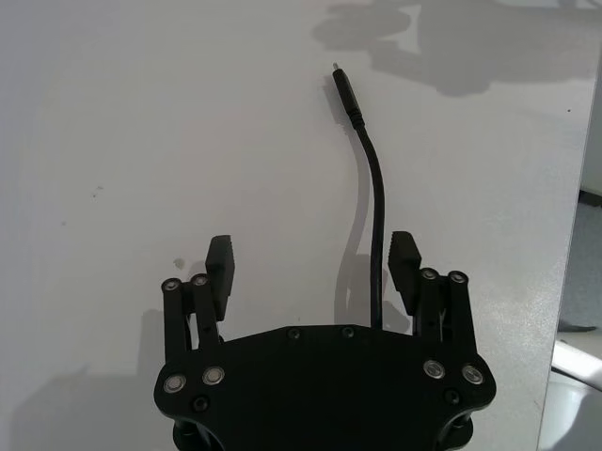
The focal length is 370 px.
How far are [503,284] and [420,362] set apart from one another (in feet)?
0.379

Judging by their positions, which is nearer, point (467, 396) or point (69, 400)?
point (467, 396)

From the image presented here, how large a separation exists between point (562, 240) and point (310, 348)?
17.1 cm

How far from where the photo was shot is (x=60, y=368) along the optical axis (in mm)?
205

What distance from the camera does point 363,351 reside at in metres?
0.105

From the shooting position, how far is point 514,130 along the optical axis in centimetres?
22.2

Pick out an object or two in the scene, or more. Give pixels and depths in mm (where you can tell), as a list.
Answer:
- black data cable [381,197]
- white table [142,123]: 235 mm

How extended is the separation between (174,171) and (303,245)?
9.1cm

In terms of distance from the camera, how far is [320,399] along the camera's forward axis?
9.3 cm

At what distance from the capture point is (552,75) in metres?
0.237

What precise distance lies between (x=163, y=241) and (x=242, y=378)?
14.1 cm

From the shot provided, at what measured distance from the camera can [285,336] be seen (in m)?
0.111

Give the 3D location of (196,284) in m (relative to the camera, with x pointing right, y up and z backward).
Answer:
(-0.041, -0.023, -0.146)

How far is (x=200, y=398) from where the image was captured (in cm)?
9.6

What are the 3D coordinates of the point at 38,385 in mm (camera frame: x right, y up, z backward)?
(-144, -87, -201)

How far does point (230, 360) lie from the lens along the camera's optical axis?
4.11 inches
